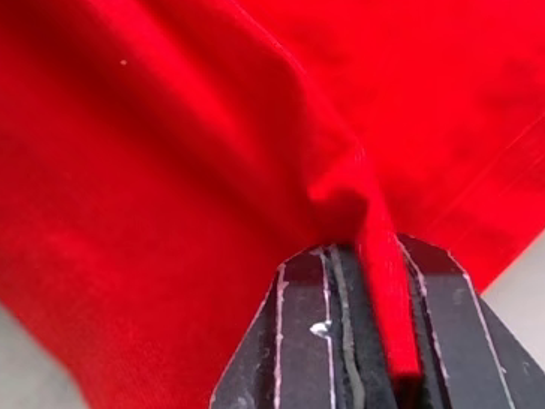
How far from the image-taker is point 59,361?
119 mm

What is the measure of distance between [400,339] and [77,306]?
68 mm

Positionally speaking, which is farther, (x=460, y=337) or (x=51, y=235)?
(x=51, y=235)

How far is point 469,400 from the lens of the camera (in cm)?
6.0

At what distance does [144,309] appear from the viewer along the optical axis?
111mm

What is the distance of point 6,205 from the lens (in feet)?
0.366

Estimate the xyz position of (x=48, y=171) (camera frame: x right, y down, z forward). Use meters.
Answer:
(-0.041, -0.006, 0.111)

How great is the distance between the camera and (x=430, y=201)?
0.103 meters

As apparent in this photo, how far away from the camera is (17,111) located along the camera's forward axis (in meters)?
0.109

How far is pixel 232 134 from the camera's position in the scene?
0.099 metres

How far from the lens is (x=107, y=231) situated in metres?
0.111

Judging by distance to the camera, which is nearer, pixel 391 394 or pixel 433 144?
pixel 391 394

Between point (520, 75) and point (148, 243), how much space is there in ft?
0.246

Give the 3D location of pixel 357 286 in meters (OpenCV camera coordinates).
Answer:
(0.011, 0.010, 0.074)

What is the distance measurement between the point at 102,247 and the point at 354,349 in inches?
2.43

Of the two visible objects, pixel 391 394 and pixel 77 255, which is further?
pixel 77 255

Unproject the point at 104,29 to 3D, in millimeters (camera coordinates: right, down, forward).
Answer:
(-28, -29, 98)

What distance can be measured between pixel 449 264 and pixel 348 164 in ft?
0.073

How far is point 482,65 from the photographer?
4.08 inches

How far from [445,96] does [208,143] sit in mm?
43
